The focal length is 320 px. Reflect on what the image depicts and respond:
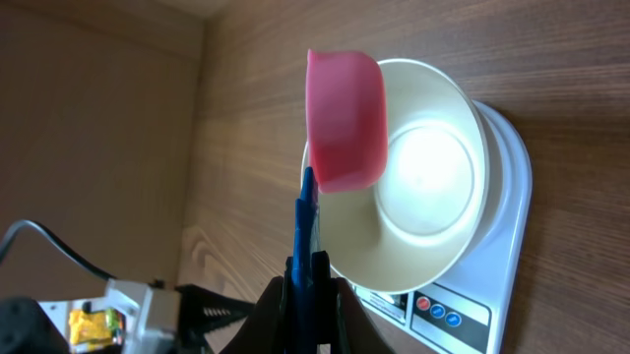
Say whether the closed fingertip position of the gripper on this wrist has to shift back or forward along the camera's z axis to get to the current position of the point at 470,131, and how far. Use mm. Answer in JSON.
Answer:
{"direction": "forward", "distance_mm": 136}

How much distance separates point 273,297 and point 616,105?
25.4 cm

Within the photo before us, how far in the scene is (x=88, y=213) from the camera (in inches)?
31.43

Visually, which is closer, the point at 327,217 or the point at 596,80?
the point at 596,80

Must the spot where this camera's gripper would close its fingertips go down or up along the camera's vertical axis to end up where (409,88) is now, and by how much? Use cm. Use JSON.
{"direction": "up", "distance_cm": 10.1}

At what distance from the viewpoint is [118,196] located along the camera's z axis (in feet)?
2.724

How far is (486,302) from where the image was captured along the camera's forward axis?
23.9 cm

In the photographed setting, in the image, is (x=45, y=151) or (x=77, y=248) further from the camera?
(x=77, y=248)

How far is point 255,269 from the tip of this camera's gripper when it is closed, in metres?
0.505

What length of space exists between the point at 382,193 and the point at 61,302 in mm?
906

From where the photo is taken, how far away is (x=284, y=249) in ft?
1.638

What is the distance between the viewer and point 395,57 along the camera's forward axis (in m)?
0.349

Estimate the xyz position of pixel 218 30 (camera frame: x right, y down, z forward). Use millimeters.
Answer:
(-234, -364, 793)

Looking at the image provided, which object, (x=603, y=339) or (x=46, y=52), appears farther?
(x=46, y=52)

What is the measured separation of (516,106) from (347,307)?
251mm

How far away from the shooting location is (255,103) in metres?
0.608

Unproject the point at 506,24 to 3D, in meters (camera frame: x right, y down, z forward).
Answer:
(0.160, -0.125, 0.260)

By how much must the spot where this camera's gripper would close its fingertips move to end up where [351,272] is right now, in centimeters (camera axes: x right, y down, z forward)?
(3.2, 4.1, 15.5)

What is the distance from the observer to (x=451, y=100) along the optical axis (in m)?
0.215

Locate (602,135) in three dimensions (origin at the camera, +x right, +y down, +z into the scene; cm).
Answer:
(19.3, -2.7, 20.9)

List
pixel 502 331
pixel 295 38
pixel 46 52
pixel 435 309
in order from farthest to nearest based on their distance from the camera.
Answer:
pixel 46 52, pixel 295 38, pixel 435 309, pixel 502 331

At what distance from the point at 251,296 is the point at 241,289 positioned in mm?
42

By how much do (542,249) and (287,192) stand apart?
34.1cm

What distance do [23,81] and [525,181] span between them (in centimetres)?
92.8

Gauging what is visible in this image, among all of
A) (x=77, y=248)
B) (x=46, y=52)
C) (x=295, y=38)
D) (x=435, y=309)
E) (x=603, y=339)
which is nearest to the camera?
(x=603, y=339)

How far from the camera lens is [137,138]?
32.76 inches

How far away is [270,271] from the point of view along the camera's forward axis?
53.1cm
